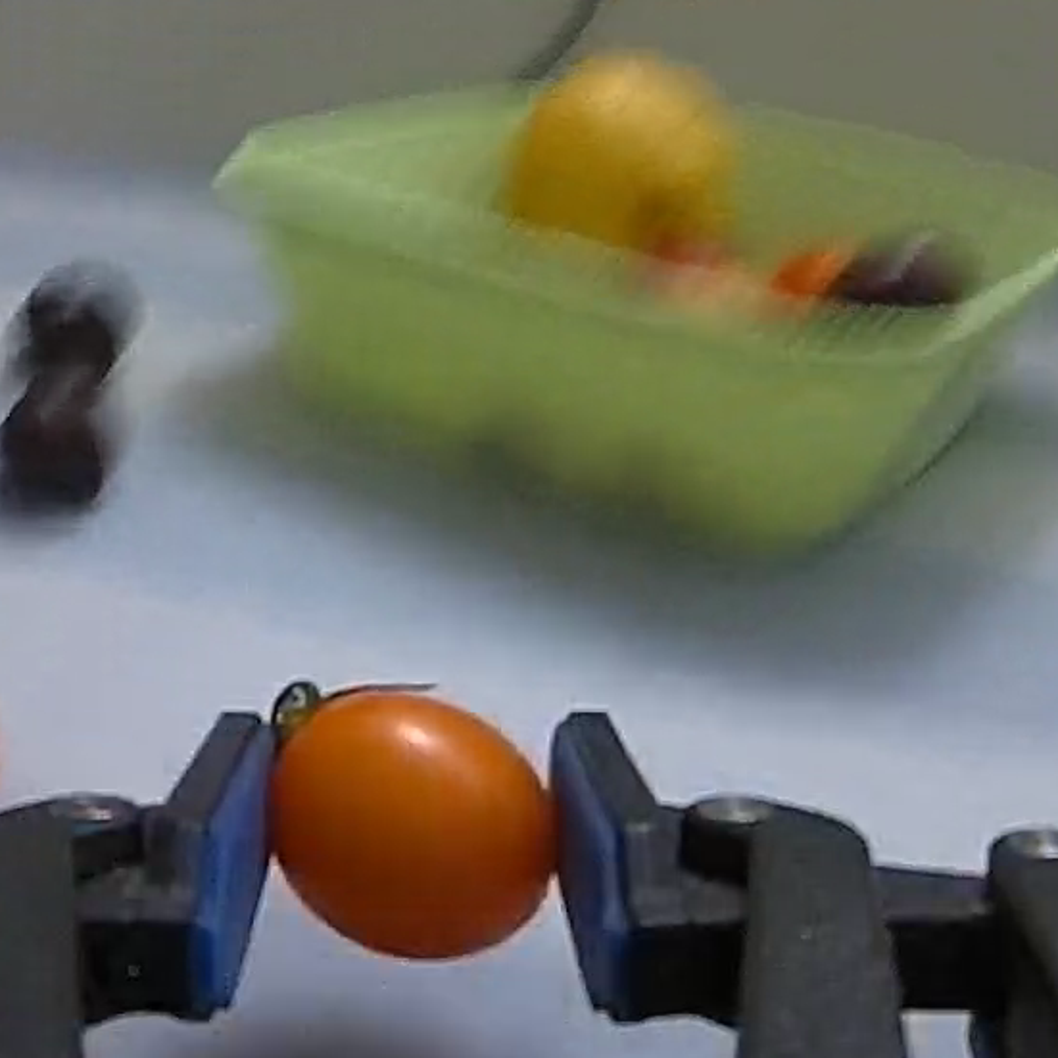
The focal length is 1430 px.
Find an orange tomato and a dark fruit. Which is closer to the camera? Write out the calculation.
Orange tomato: pixel (413, 826), depth ≈ 12.5 cm
Dark fruit: pixel (81, 315), depth ≈ 32.9 cm
Compare the depths: 12.5 < 32.9
Closer: orange tomato
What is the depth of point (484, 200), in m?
0.395
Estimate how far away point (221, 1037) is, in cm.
16.6
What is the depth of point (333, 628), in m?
0.250
